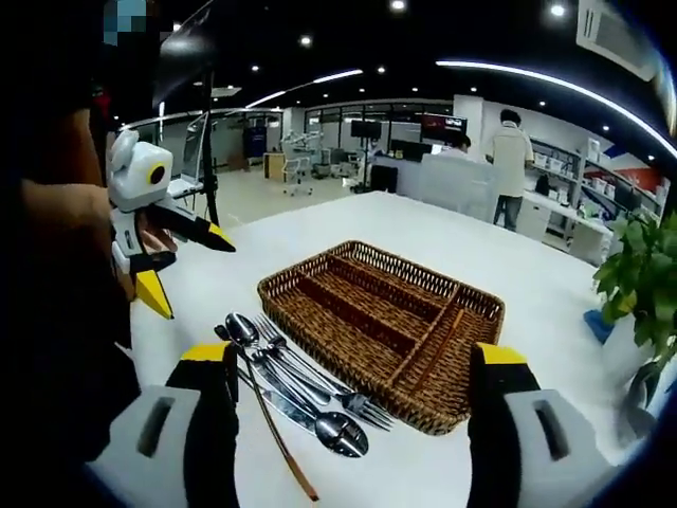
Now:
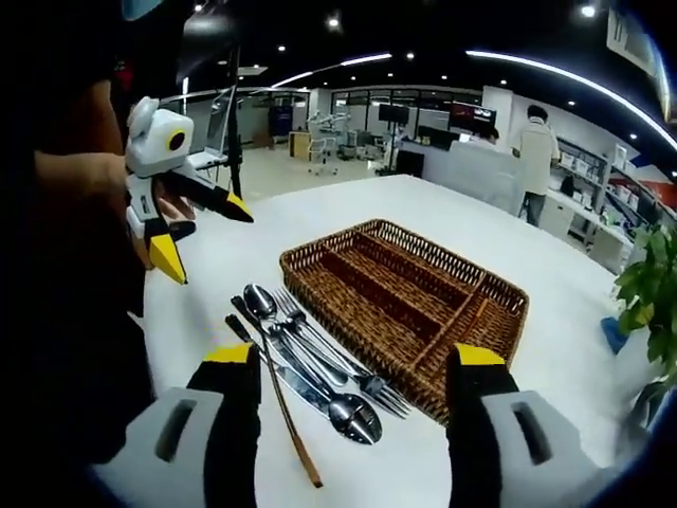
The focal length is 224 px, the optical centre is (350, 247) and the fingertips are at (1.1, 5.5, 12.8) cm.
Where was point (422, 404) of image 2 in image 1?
[404, 416]
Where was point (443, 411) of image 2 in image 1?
[426, 420]
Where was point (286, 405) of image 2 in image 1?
[275, 425]
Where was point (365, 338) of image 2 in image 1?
[342, 358]
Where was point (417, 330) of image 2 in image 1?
[394, 347]
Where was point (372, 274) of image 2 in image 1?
[348, 296]
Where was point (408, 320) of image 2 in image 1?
[385, 338]
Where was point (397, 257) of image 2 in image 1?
[370, 277]
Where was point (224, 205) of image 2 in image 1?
[206, 236]
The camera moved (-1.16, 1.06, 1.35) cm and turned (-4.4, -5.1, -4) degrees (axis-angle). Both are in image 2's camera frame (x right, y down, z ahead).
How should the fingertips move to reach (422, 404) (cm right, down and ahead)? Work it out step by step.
In image 1: (404, 416)
Lens distortion: too large to triangulate
Depth: about 18.4 cm
Right of the camera: about 7.6 cm
Down from the camera: about 16.5 cm
Offset = (right, down, depth) - fingertips = (7.6, 16.5, 18.4) - (1.1, 5.5, 12.8) = (6.5, 11.0, 5.6) cm
Between the fingers? no
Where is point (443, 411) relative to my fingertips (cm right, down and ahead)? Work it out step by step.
In image 1: (426, 420)
Lens distortion: too large to triangulate
Depth: about 16.2 cm
Right of the camera: about 9.1 cm
Down from the camera: about 16.0 cm
Offset = (right, down, depth) - fingertips = (9.1, 16.0, 16.2) - (1.1, 5.5, 12.8) = (8.0, 10.5, 3.4) cm
Between the fingers? no
